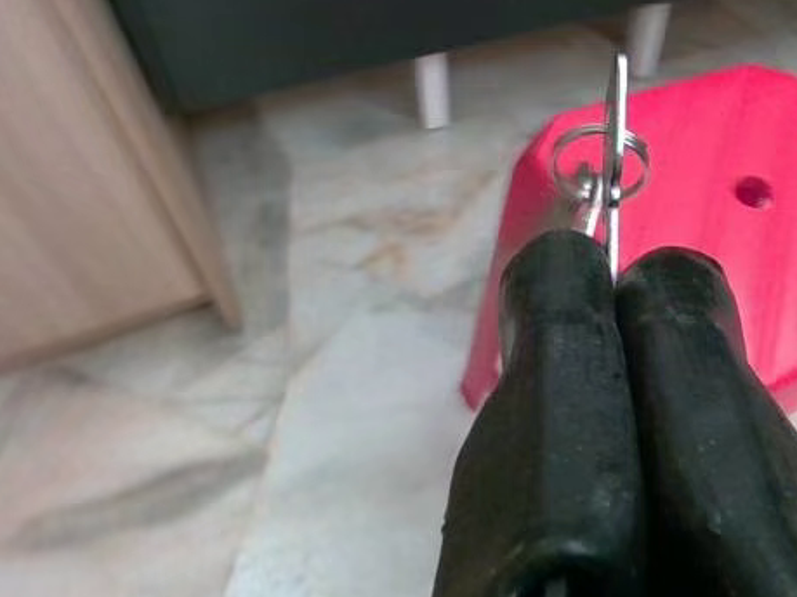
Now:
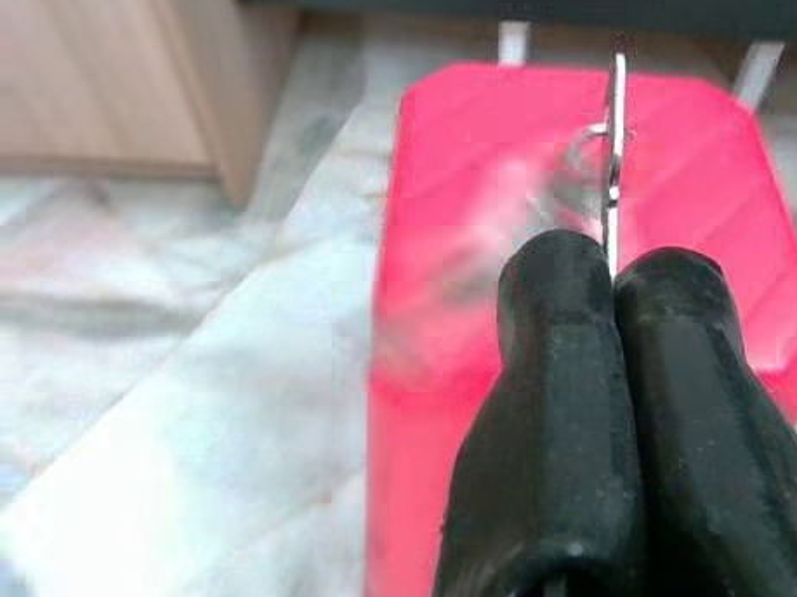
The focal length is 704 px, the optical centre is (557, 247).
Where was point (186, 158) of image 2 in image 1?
[176, 297]
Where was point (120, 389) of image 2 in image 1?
[224, 556]
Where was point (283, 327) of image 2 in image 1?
[351, 425]
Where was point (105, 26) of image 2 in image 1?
[74, 193]
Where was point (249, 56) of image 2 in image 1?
[186, 170]
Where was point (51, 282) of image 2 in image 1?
[76, 484]
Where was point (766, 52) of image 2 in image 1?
[654, 15]
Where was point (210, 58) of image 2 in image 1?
[178, 186]
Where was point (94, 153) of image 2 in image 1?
[69, 331]
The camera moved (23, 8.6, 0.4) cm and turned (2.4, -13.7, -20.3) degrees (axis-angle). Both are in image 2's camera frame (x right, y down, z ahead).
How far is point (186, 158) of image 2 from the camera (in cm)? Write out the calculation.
In image 1: (176, 297)
Lens distortion: small
Corrected for the turn = (176, 297) rotated by (-2.4, 13.7, 20.3) degrees = (370, 225)
Shift in x = 370 - 186 = 184 px
Pixels from centre = 370 - 557 = -187 px
Depth = (focal length * move right - pixels from centre * move ahead) / shift = (704 * 23 - (-187) * 0.4) / 184 = (16192 - (-74.8)) / 184 = 16266.8 / 184 = 88.4 cm
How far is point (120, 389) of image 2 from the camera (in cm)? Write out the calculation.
In image 1: (224, 556)
Lens distortion: small
Corrected for the turn = (224, 556) rotated by (-2.4, 13.7, 20.3) degrees = (324, 464)
Shift in x = 324 - 120 = 204 px
Pixels from centre = 324 - 557 = -233 px
Depth = (focal length * move right - pixels from centre * move ahead) / shift = (704 * 23 - (-233) * 0.4) / 204 = (16192 - (-93.2)) / 204 = 16285.2 / 204 = 79.8 cm
